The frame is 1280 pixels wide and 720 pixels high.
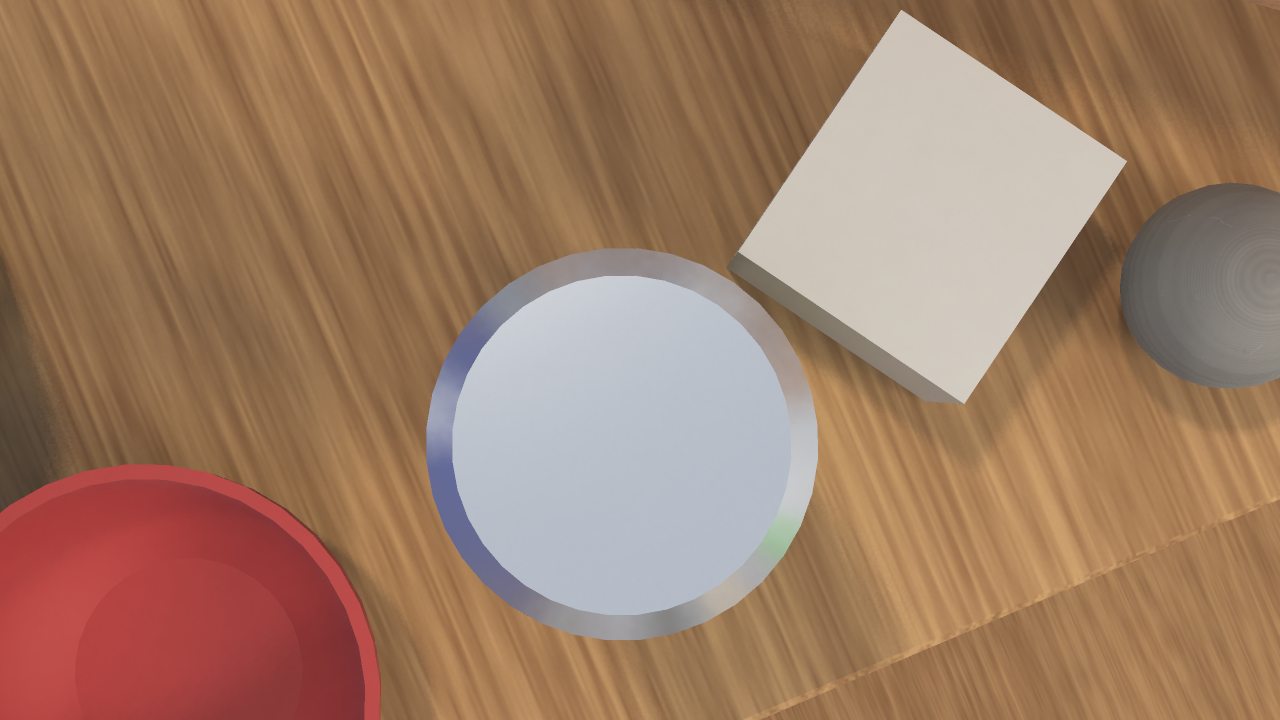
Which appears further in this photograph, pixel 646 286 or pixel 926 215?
pixel 926 215

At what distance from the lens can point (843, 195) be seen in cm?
29.0

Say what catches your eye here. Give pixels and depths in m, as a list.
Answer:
- ball (1209, 286): 0.289 m
- can (622, 444): 0.195 m

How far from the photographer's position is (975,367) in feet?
0.949

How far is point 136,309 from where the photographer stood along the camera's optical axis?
32.9 cm

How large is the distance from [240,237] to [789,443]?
0.178 metres

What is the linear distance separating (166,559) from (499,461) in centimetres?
15.8

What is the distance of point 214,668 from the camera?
1.063ft

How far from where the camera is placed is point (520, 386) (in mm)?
195

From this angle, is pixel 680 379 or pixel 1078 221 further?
pixel 1078 221

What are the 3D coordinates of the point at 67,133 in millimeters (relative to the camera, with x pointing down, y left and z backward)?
(-51, 128, -330)

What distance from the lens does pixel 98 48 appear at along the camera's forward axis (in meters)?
0.330

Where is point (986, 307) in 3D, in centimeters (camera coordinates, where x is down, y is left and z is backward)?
(-1.0, -6.8, -28.9)

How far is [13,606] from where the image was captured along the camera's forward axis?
313 millimetres

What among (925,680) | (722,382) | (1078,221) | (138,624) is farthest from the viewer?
(925,680)

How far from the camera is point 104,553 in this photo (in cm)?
32.0

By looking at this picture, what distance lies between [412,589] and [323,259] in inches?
3.00

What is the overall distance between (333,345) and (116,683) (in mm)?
88
